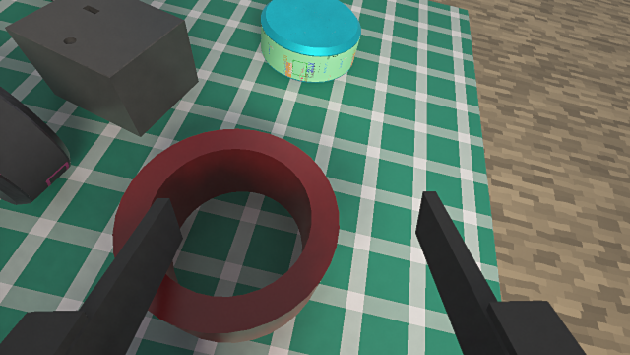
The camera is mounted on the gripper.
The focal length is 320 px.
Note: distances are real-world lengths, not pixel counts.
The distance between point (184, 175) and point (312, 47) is 14.1 cm.
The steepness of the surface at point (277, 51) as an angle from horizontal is 90°.
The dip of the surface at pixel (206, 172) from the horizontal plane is 90°.
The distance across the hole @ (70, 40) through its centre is 0.7 cm.
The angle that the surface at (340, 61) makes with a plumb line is 0°.
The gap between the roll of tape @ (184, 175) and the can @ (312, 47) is 9.6 cm.
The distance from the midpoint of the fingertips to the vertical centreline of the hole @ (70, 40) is 17.4 cm.
